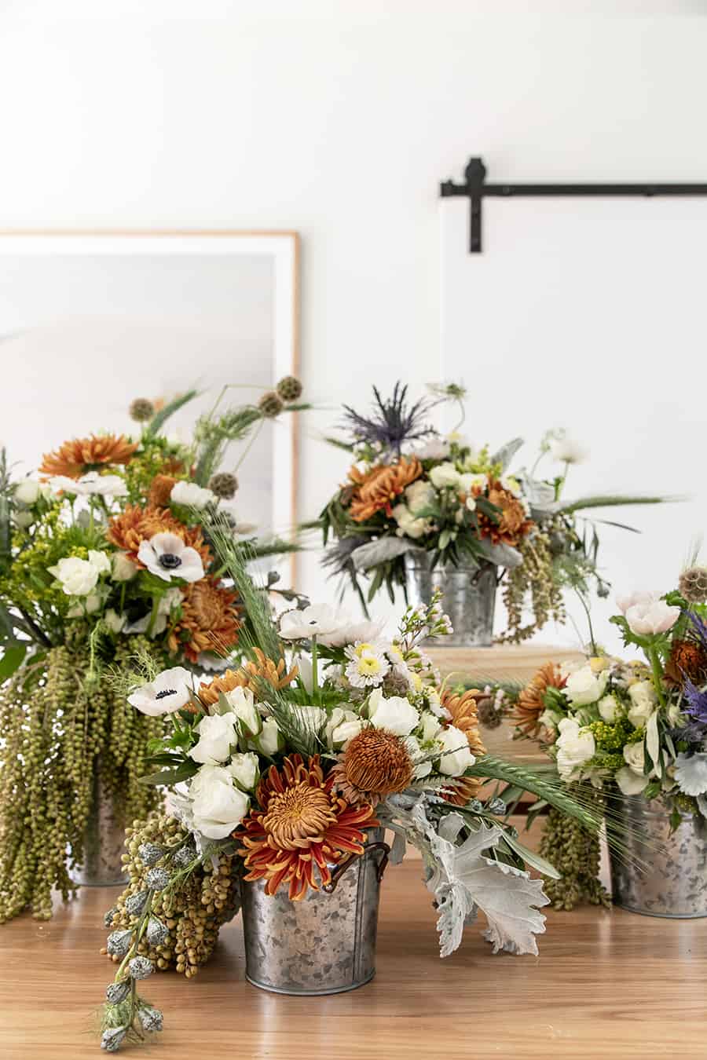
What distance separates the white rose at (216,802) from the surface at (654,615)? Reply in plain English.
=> I get 1.6ft.
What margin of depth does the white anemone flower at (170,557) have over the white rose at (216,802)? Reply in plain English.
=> By about 1.1ft.
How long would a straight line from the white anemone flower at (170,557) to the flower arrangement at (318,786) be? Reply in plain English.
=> roughly 1.3ft
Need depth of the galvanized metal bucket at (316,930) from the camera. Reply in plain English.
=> About 4.6ft.
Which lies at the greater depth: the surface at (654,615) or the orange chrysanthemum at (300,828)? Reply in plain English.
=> It would be the surface at (654,615).
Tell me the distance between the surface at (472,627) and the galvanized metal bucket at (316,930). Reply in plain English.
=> Best guess: 2.9ft.
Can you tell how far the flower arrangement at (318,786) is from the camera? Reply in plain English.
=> About 4.6ft.
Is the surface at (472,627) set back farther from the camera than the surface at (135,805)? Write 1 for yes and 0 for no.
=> 1
